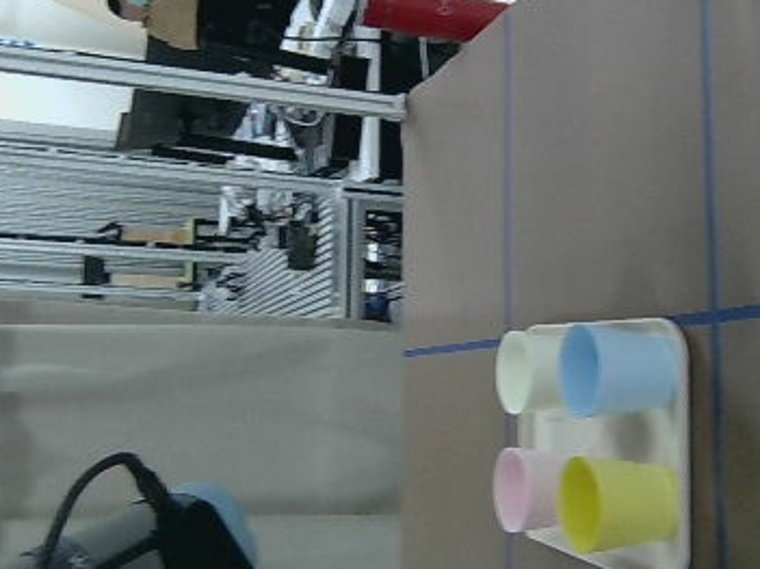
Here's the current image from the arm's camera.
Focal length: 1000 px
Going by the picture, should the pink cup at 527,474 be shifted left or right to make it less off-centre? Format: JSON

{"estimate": "left"}

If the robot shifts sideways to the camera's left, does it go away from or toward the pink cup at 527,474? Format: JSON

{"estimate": "away from"}

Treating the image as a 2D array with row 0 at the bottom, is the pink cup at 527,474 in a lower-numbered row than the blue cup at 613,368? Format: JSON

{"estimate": "yes"}

